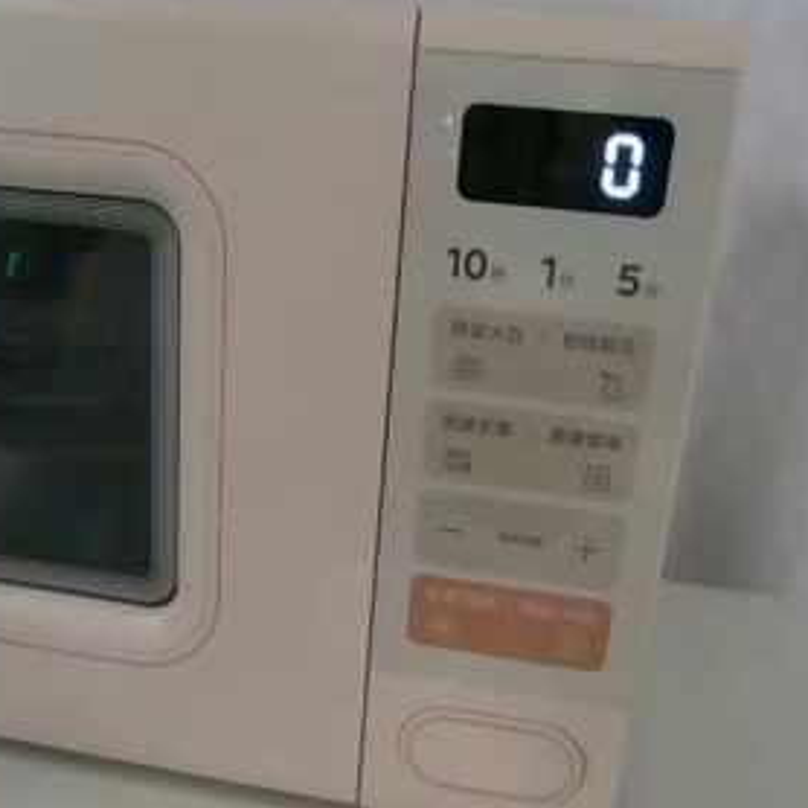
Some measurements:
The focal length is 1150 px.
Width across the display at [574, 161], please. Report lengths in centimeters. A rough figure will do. Roughly 2 cm
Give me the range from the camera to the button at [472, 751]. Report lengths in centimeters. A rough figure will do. Roughly 36 cm
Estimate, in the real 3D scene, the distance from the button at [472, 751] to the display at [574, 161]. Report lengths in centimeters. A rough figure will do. Roughly 18 cm
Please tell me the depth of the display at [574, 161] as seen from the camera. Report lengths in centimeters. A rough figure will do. Roughly 29 cm
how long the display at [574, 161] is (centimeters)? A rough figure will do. Roughly 5 cm
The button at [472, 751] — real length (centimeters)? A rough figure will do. Roughly 6 cm
